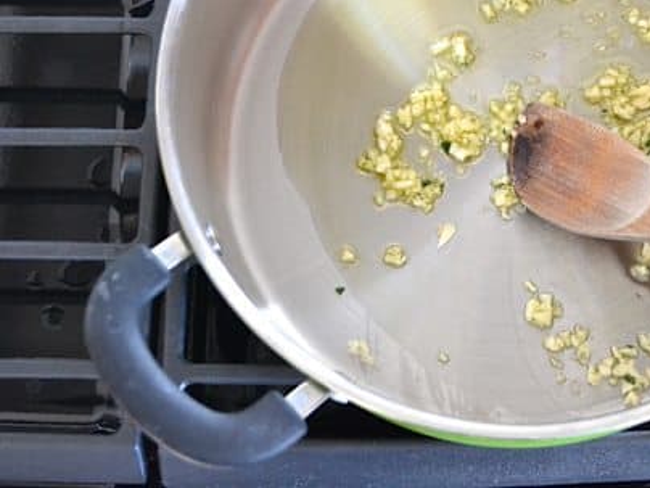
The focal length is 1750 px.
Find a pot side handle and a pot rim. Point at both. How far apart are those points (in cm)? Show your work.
Pot side handle: at (155, 384), depth ≈ 62.9 cm
Pot rim: at (393, 405), depth ≈ 65.1 cm
Offset in the image plane ≈ 8.5 cm
Depth offset = 65.1 - 62.9 = 2.2 cm
Distance = √(offset in the image plane² + depth offset²) = √(8.5² + 2.2²) = 8.8 cm
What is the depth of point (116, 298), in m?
0.637
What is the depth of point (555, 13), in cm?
80.0
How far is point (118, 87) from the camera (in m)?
0.748
